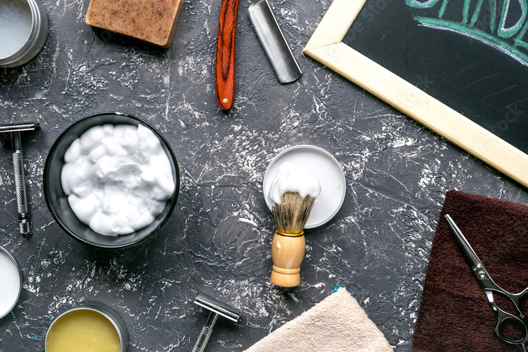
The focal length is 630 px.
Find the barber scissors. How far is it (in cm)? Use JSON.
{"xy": [492, 287], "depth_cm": 59.4}
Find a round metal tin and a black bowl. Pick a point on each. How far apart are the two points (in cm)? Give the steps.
Round metal tin: pixel (320, 172), depth: about 60.5 cm
Black bowl: pixel (61, 197), depth: about 56.0 cm
Offset in the image plane: about 23.2 cm
Depth offset = 60.5 - 56.0 = 4.5 cm
Distance = sqrt(offset in the image plane^2 + depth offset^2) = sqrt(23.2^2 + 4.5^2) = 23.6 cm
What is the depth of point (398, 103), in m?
0.60
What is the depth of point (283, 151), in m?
0.60
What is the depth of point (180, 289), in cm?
60.8
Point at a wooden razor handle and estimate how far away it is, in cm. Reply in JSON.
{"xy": [229, 30], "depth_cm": 60.2}
